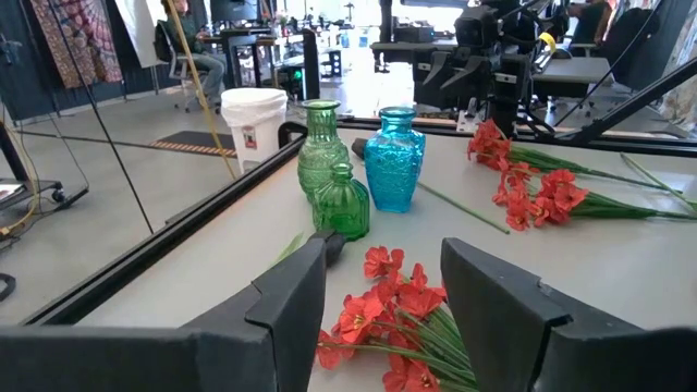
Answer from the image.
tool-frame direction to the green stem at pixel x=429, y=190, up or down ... down
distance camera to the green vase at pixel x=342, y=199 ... 39.4 cm
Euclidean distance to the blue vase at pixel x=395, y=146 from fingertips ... 32.5 cm
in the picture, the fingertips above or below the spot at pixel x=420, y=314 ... above
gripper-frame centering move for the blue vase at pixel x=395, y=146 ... right: 4.2 cm / down: 2.9 cm
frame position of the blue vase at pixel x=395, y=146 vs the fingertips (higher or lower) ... higher
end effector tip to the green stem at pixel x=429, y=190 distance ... 42.1 cm
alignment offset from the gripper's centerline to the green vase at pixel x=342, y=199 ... left: 2.1 cm / down: 7.9 cm
